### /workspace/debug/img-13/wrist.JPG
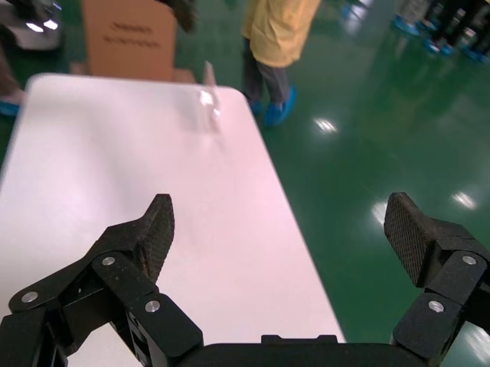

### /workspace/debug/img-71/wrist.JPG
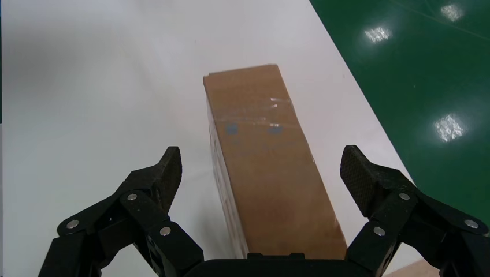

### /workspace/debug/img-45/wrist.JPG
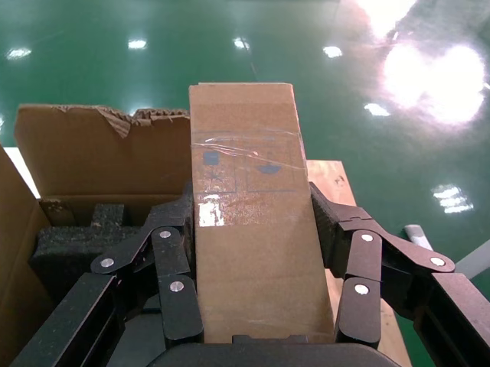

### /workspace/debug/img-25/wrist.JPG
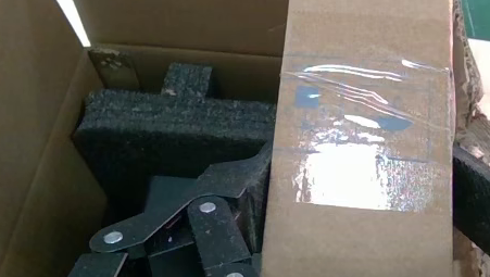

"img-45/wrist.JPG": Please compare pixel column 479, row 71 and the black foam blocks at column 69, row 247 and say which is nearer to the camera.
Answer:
the black foam blocks at column 69, row 247
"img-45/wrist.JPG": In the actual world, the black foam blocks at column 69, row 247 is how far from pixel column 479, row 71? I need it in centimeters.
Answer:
285.0 cm
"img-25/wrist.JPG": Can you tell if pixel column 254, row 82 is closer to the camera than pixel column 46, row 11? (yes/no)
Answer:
no
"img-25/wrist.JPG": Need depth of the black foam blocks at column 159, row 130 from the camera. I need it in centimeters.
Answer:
42.1 cm
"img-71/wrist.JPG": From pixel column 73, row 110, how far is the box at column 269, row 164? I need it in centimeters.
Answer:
40.4 cm
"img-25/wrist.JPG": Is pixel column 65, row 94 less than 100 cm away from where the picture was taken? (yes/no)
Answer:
yes
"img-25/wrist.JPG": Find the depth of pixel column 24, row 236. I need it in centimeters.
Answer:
38.5 cm
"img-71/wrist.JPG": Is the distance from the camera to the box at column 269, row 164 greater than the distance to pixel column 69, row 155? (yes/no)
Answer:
no
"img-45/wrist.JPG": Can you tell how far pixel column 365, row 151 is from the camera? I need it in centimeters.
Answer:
172.5 cm
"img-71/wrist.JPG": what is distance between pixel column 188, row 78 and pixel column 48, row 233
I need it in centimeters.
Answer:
30.8 cm
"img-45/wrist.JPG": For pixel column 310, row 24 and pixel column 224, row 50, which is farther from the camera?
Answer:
pixel column 310, row 24
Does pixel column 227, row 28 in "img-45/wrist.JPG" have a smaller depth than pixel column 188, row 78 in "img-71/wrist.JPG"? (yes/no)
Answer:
no
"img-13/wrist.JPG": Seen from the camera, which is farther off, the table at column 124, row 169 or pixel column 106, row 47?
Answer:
pixel column 106, row 47
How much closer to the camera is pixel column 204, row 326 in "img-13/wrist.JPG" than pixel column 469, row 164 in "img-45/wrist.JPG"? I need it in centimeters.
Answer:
127.8 cm
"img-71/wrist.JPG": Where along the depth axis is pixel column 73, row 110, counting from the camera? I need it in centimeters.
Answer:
41.0 cm
